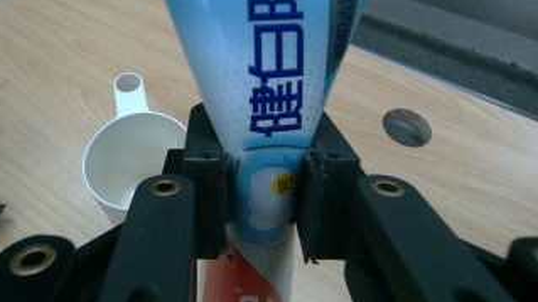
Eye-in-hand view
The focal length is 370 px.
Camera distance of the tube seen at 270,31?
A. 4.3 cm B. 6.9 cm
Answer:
B
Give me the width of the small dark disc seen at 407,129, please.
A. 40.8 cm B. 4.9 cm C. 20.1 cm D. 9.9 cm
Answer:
B
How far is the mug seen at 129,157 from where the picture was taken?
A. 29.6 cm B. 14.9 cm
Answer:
A
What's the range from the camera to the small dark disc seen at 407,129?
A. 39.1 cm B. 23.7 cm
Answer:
A
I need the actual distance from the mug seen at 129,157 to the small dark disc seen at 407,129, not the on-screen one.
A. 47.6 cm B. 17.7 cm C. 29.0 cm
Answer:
C
